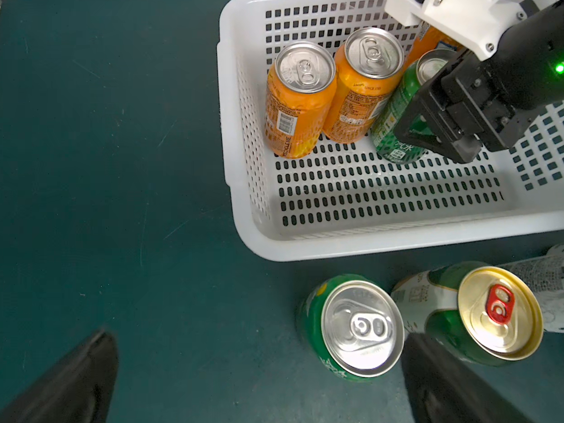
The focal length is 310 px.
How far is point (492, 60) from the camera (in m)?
0.20
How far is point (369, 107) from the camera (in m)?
0.29
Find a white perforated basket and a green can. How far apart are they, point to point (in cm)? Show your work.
White perforated basket: pixel (335, 202), depth ≈ 34.6 cm
Green can: pixel (350, 327), depth ≈ 20.0 cm
Gap in the image plane ≈ 7.0 cm
Depth gap = 34.6 − 20.0 = 14.6 cm
Straight-line distance = √(gap in the image plane² + depth gap²) = √(7.0² + 14.6²) = 16.2 cm
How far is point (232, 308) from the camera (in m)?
0.31
